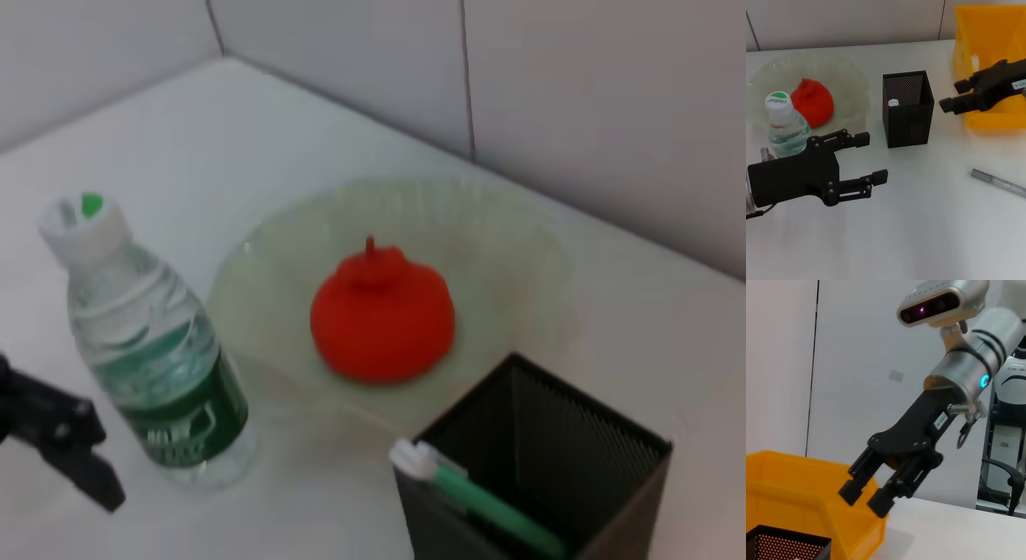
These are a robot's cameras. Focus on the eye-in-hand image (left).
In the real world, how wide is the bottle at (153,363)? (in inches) My estimate is 2.2 inches.
